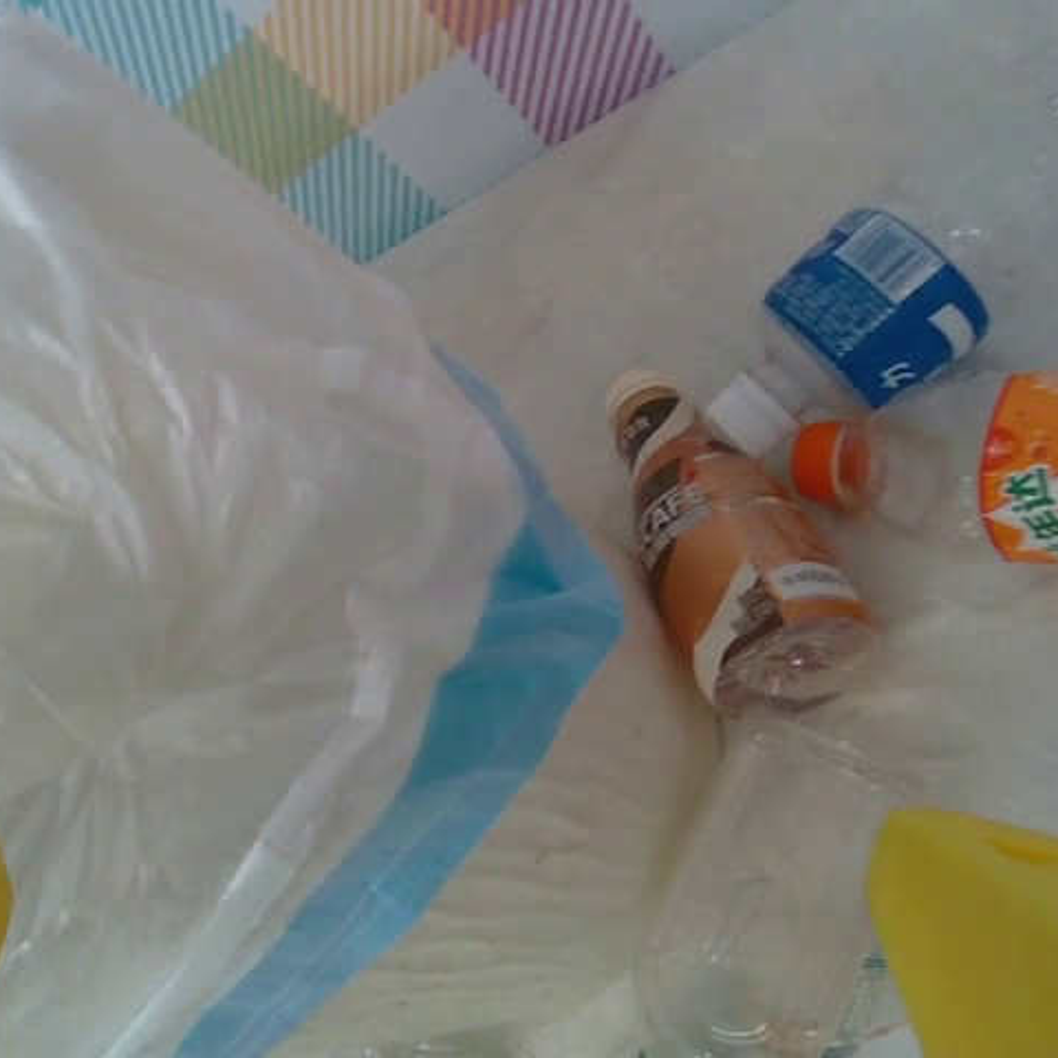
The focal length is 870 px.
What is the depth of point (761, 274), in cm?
39.5
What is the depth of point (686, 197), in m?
0.44
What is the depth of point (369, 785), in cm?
14.4
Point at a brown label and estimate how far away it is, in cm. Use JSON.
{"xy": [743, 569], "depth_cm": 28.4}
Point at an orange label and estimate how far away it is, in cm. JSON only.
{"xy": [1048, 468], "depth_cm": 24.0}
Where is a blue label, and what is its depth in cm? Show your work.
Pixel: (871, 298)
Endpoints: (815, 245), (940, 369)
Size in the image = √((940 − 815)² + (369 − 245)²) = 176 px
True size ≈ 6.1 cm
Distance = focal length × true size / size in the image = 870 × 6.1 / 176 = 30.2 cm
